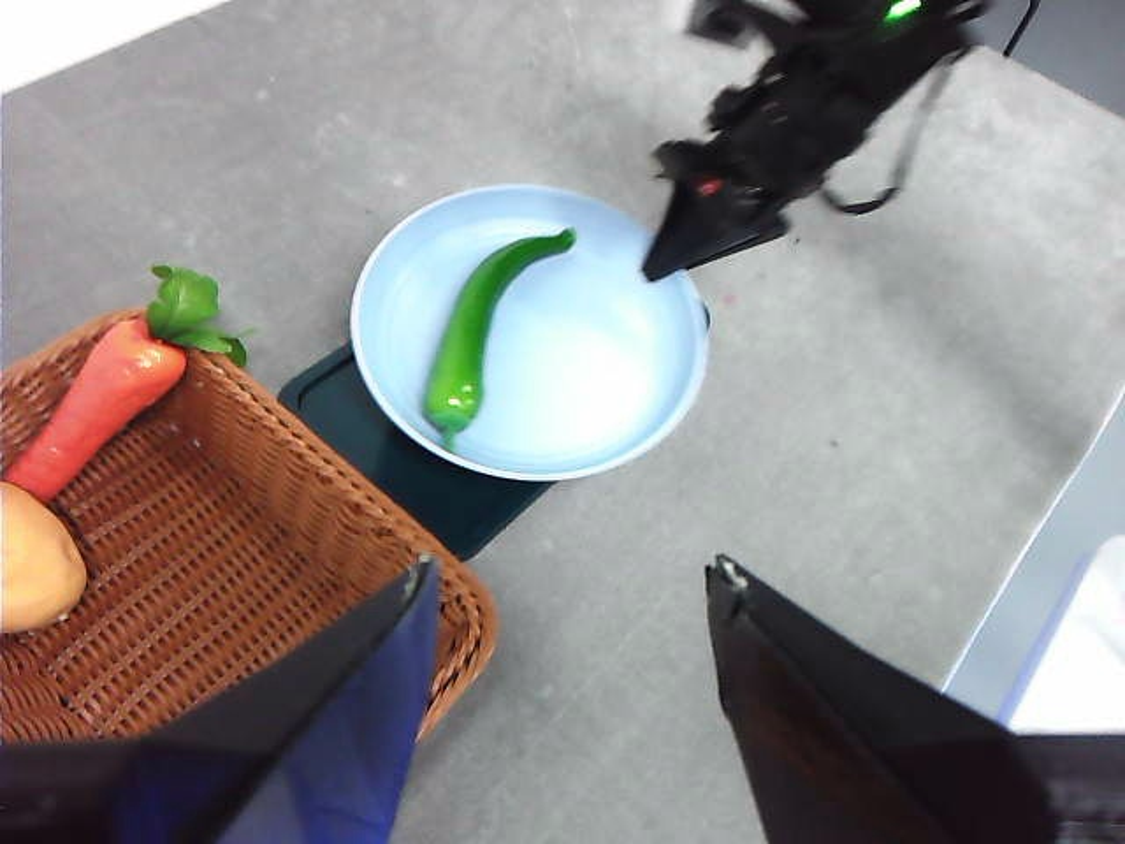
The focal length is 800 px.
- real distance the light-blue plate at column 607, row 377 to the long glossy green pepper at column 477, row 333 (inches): 3.6
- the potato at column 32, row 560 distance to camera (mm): 368
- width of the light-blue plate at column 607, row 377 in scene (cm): 21.9
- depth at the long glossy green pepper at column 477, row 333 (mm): 492
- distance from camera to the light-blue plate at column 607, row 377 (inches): 20.6
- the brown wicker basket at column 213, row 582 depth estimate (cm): 41.9
